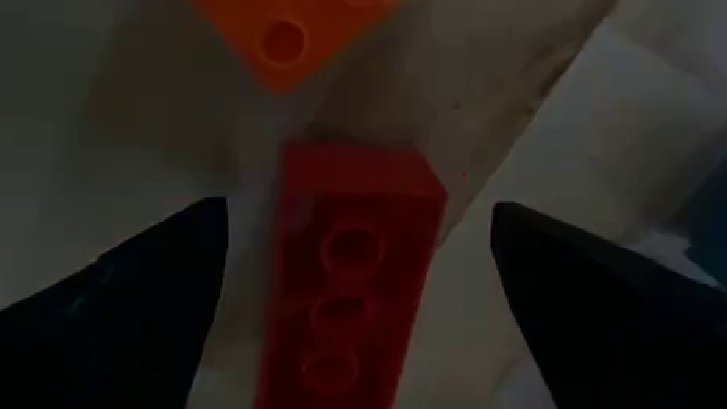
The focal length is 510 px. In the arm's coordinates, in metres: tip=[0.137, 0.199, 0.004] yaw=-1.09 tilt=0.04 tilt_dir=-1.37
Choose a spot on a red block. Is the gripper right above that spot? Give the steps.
Red block: at (364, 192)
Where the gripper would land: (366, 217)
Offset right in the picture ~ -0.002 m
Offset up in the picture ~ 0.013 m
Picture right, in the arm's axes = (cos(yaw), sin(yaw)) = (cos(-1.09), sin(-1.09)) = (0.462, -0.887)
Picture up, in the arm's axes = (-sin(yaw), cos(yaw)) = (0.887, 0.462)
Move = offset right * picture right + offset up * picture up = -0.002 * (0.462, -0.887) + 0.013 * (0.887, 0.462) = (0.011, 0.008) m
Target = tip + move = (0.137, 0.199) + (0.011, 0.008) = (0.148, 0.207) m
Distance to move = sqrt(0.011**2 + 0.008**2) = 0.014 m
Lined up (within 0.02 m)? 0.014 < 0.02, so yes
